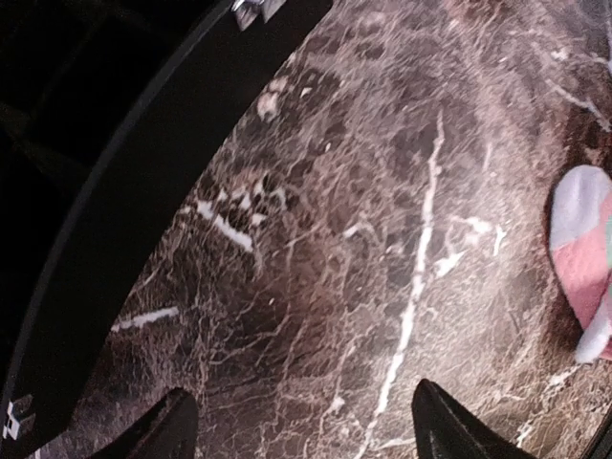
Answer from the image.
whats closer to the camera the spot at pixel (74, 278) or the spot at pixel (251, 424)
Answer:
Should be the spot at pixel (74, 278).
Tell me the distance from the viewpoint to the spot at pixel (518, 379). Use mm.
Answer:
Somewhere near 157 mm.
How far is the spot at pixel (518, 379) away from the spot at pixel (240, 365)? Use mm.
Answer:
169 mm or so.
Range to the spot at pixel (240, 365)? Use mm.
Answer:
The spot at pixel (240, 365) sits about 166 mm away.
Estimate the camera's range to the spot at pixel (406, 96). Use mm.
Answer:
About 170 mm.
